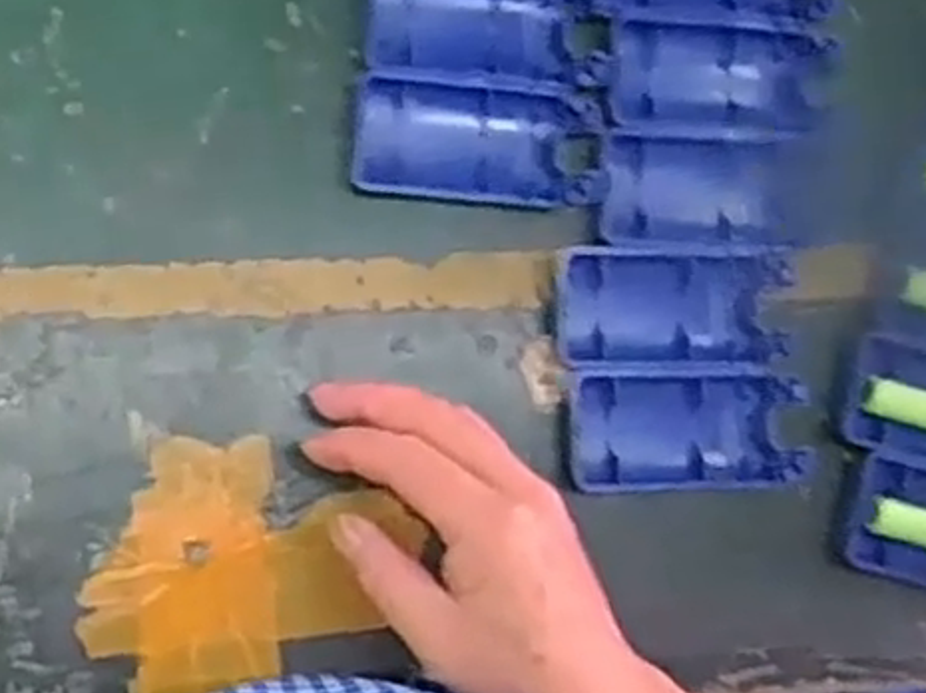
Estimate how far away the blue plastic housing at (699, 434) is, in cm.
52.0
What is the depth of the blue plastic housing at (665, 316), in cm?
52.5
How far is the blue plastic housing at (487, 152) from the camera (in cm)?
52.3
